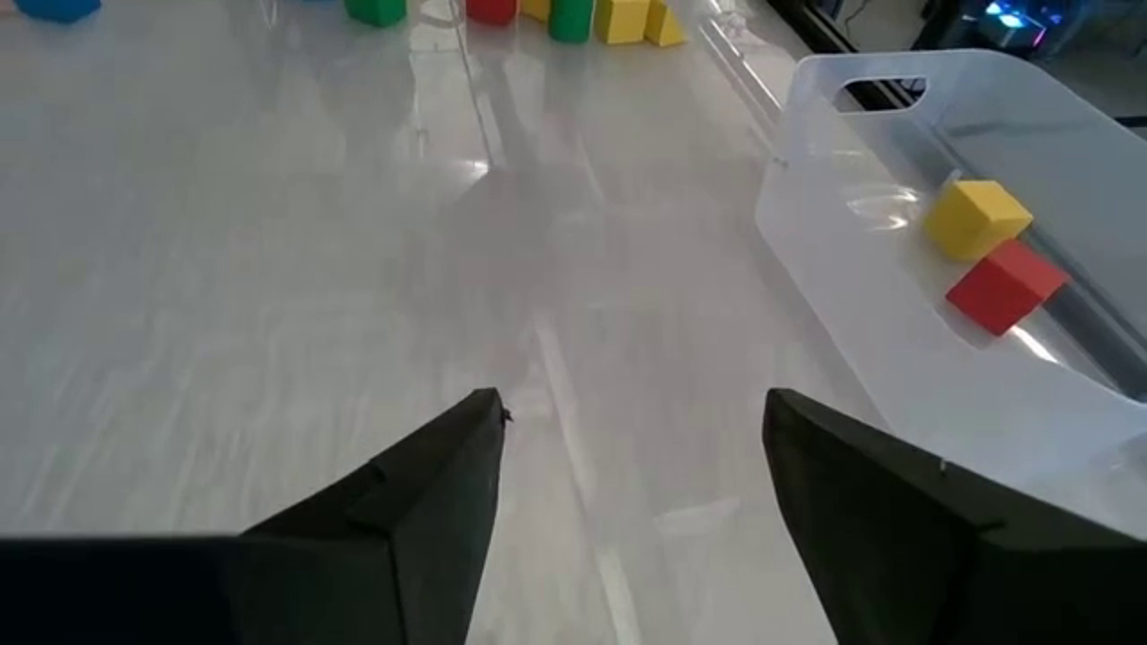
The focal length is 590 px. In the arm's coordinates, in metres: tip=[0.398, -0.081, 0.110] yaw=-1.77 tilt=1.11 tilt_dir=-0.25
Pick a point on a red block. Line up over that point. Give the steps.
Red block: at (1013, 278)
Spot straight below the gripper: (565, 608)
Error right in the image ≈ 0.201 m
Error up in the image ≈ 0.136 m
Image right, in the arm's axes = (cos(yaw), sin(yaw)) = (cos(-1.77), sin(-1.77)) = (-0.198, -0.980)
Image up, in the arm's axes = (-sin(yaw), cos(yaw)) = (0.980, -0.198)
Move = error right * image right + error up * image up = 0.201 * (-0.198, -0.980) + 0.136 * (0.980, -0.198) = (0.093, -0.224) m
Target = tip + move = (0.398, -0.081) + (0.093, -0.224) = (0.491, -0.305) m
Length of the move = sqrt(0.093^2 + (-0.224)^2) = 0.243 m
Already lined up (within 0.02 m)? 0.243 >= 0.02, so no
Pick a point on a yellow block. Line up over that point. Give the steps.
Yellow block: at (977, 215)
Spot straight below the gripper: (565, 608)
Error right in the image ≈ 0.208 m
Error up in the image ≈ 0.185 m
Image right, in the arm's axes = (cos(yaw), sin(yaw)) = (cos(-1.77), sin(-1.77)) = (-0.198, -0.980)
Image up, in the arm's axes = (-sin(yaw), cos(yaw)) = (0.980, -0.198)
Move = error right * image right + error up * image up = 0.208 * (-0.198, -0.980) + 0.185 * (0.980, -0.198) = (0.140, -0.240) m
Target = tip + move = (0.398, -0.081) + (0.140, -0.240) = (0.538, -0.321) m
Length of the move = sqrt(0.140^2 + (-0.240)^2) = 0.278 m
Already lined up (within 0.02 m)? 0.278 >= 0.02, so no
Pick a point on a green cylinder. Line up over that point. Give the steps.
Green cylinder: at (576, 33)
Spot straight below the gripper: (565, 608)
Error right in the image ≈ -0.001 m
Error up in the image ≈ 0.385 m
Image right, in the arm's axes = (cos(yaw), sin(yaw)) = (cos(-1.77), sin(-1.77)) = (-0.198, -0.980)
Image up, in the arm's axes = (-sin(yaw), cos(yaw)) = (0.980, -0.198)
Move = error right * image right + error up * image up = -0.001 * (-0.198, -0.980) + 0.385 * (0.980, -0.198) = (0.377, -0.075) m
Target = tip + move = (0.398, -0.081) + (0.377, -0.075) = (0.775, -0.156) m
Length of the move = sqrt(0.377^2 + (-0.075)^2) = 0.384 m
Already lined up (within 0.02 m)? 0.384 >= 0.02, so no
